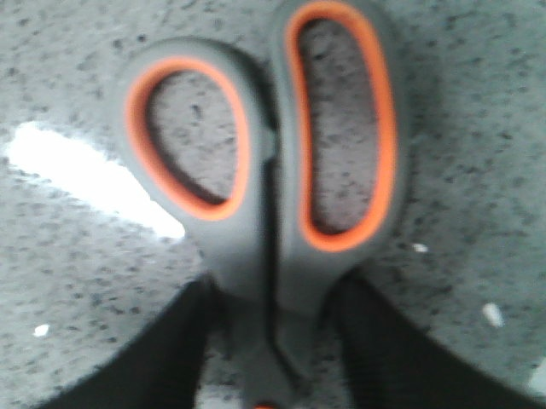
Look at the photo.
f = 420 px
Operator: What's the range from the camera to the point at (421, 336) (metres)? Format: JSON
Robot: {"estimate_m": 0.082}
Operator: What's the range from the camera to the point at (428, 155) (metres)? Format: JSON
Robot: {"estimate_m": 0.119}
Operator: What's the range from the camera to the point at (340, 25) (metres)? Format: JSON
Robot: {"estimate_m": 0.113}
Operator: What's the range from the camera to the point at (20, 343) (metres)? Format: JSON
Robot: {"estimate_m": 0.126}
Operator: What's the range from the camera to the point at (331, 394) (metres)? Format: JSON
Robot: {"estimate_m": 0.129}
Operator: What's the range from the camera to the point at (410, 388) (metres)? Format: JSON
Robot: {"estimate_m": 0.065}
